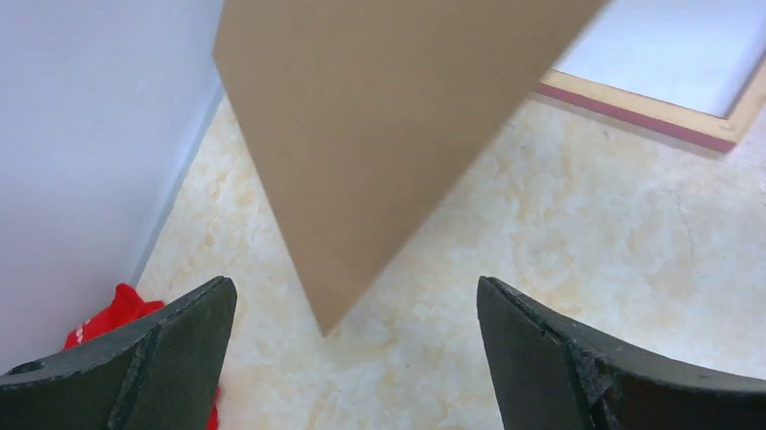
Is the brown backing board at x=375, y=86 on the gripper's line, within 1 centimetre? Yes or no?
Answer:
No
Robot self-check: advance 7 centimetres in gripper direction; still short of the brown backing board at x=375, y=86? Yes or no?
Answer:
Yes
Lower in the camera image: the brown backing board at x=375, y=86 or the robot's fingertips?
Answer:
The robot's fingertips
